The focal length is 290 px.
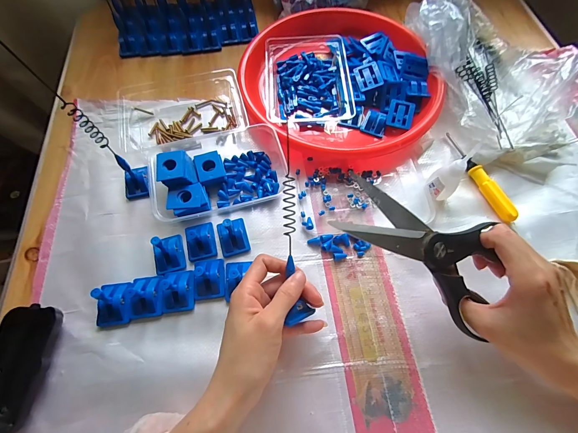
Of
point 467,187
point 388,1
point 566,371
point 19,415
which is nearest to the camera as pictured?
point 566,371

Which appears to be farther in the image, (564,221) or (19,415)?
(564,221)

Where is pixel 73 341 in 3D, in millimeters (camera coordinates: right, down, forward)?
(-230, 134, 310)

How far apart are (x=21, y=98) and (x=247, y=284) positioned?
77.9 cm

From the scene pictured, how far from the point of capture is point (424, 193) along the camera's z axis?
38.2cm

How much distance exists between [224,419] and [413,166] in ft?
1.185

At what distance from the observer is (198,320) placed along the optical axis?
31.9 centimetres

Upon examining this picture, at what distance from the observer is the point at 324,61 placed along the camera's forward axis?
1.550 feet

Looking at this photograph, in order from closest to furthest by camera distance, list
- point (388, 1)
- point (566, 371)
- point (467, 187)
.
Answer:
point (566, 371), point (467, 187), point (388, 1)

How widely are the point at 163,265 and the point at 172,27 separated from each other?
17.67 inches

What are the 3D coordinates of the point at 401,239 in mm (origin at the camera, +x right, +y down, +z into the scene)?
(97, 20, 250)

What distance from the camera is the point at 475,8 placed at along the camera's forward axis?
1.588 feet

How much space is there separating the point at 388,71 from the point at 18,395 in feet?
1.990

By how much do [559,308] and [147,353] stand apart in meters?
0.384

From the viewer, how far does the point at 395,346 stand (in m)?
0.307

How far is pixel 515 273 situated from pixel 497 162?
0.713ft

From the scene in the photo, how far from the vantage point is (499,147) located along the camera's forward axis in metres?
0.382

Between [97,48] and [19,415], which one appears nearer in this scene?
[19,415]

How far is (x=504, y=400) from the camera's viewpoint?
29.1 cm

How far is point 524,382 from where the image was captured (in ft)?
0.961

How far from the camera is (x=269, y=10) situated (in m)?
0.568

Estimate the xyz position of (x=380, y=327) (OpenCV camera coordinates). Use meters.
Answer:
(0.099, 0.121, 0.316)
